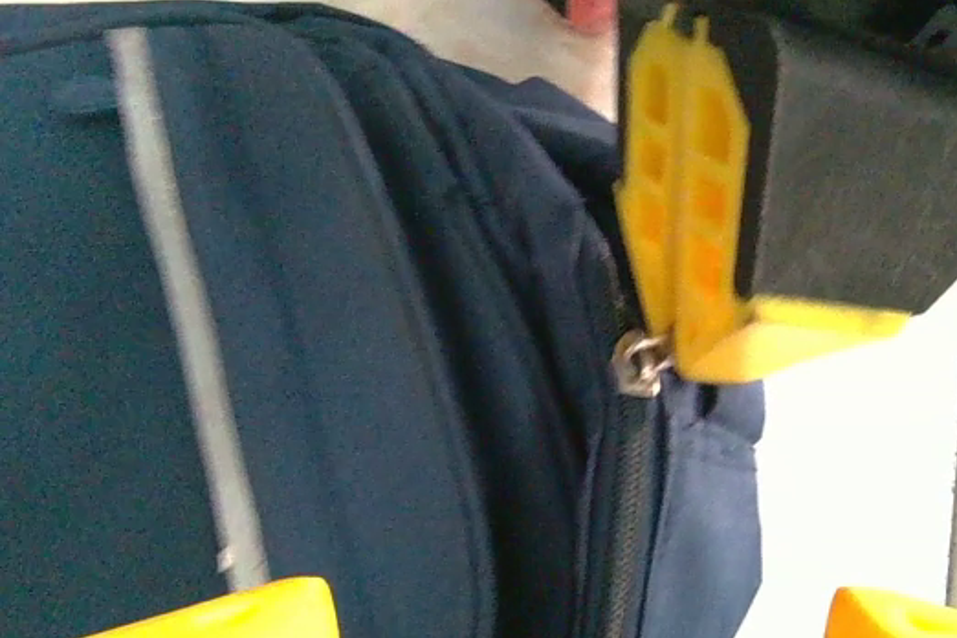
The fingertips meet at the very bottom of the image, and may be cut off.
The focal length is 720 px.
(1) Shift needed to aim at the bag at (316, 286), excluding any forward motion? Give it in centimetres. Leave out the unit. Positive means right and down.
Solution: [-6.9, -0.7]
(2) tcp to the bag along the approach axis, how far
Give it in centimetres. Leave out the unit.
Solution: 10.6
